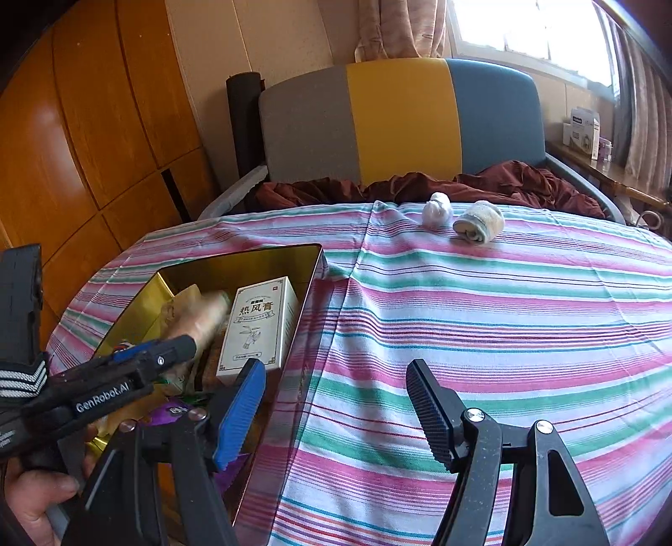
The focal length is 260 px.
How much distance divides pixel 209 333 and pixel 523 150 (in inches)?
42.73

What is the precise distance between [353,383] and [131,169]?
1184mm

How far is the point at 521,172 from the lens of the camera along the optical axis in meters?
0.46

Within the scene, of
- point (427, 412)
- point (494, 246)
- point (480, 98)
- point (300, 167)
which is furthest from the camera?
point (300, 167)

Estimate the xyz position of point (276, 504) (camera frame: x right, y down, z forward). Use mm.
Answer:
(-38, 140, 126)

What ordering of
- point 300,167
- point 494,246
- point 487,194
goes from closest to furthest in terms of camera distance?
point 494,246
point 487,194
point 300,167

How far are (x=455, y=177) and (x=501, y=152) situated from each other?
0.38m

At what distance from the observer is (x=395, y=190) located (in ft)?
1.47

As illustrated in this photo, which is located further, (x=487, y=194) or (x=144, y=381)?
(x=487, y=194)

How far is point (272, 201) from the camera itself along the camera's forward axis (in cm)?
54.5

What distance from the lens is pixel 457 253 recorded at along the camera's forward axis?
0.29 metres

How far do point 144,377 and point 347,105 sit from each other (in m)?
0.98

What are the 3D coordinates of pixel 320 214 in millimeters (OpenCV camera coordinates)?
(-25, -140, 443)

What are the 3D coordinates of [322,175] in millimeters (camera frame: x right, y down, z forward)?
(-45, -456, 926)

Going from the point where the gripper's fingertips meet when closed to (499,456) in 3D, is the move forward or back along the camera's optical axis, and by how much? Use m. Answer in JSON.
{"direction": "back", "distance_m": 0.078}

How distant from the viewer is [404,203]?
0.44 meters

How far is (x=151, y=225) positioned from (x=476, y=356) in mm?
1224

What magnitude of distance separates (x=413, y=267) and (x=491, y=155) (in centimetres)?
79.0

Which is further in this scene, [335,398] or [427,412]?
[335,398]

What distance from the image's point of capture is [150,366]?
0.421 ft

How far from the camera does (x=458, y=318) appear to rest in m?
0.23

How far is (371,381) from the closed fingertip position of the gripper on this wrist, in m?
0.08

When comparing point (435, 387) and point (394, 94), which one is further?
point (394, 94)

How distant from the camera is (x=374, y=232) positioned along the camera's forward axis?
365 mm

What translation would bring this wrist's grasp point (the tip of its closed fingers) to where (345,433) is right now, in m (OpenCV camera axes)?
(0.007, 0.065, 0.040)

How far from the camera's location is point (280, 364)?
162 millimetres

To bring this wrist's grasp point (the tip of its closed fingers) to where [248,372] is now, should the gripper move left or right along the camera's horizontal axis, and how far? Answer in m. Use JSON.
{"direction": "left", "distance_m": 0.038}
